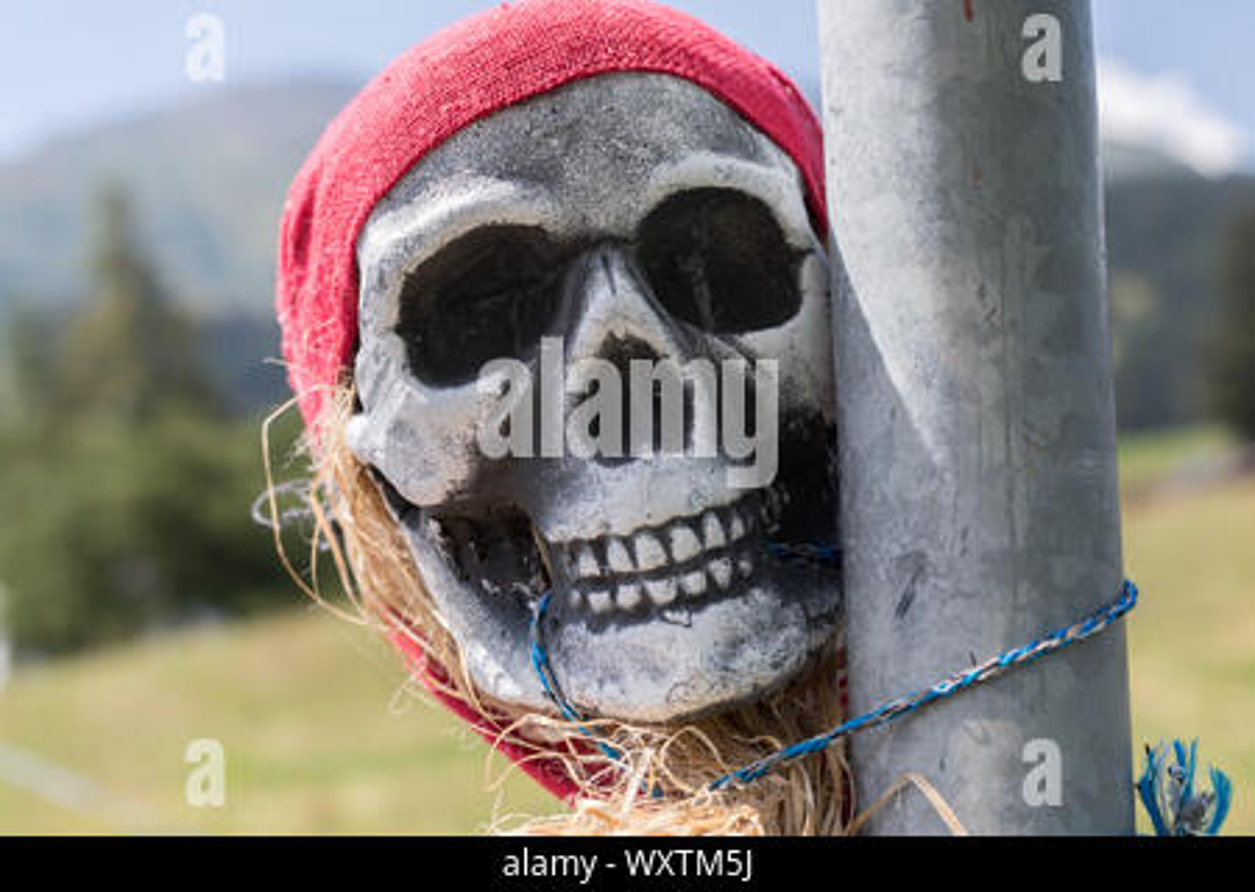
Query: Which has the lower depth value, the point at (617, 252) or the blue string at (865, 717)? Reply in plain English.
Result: Looks like the blue string at (865, 717).
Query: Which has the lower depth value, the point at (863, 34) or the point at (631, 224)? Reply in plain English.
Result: Looks like the point at (863, 34).
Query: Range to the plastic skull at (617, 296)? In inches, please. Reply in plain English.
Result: Close to 24.8 in.
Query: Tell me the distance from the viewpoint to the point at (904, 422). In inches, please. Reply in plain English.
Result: 21.7 in from the camera.
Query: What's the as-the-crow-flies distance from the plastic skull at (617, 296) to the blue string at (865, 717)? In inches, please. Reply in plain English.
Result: Estimated: 5.9 in.
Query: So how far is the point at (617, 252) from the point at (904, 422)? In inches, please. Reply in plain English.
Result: I'd say 5.1 in.
